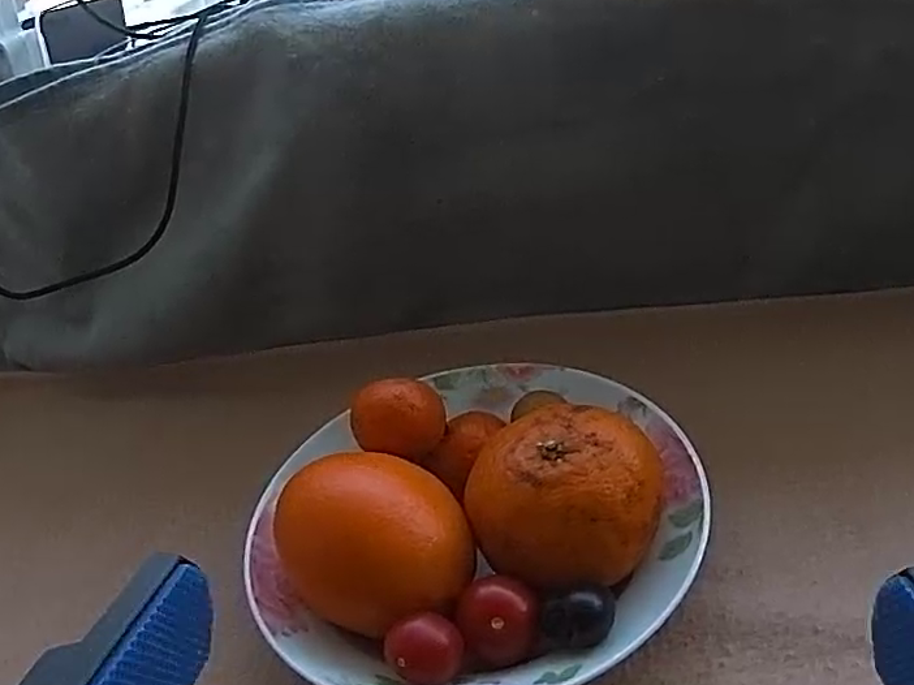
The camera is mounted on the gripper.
* **the red cherry tomato @ [499, 612] aperture needed:** 2.7 cm
* **straight-line distance the grey blanket-covered backrest @ [708, 125] to the red cherry tomato @ [499, 612]:** 23.6 cm
* **farther from viewpoint the grey blanket-covered backrest vs the floral plate:** the grey blanket-covered backrest
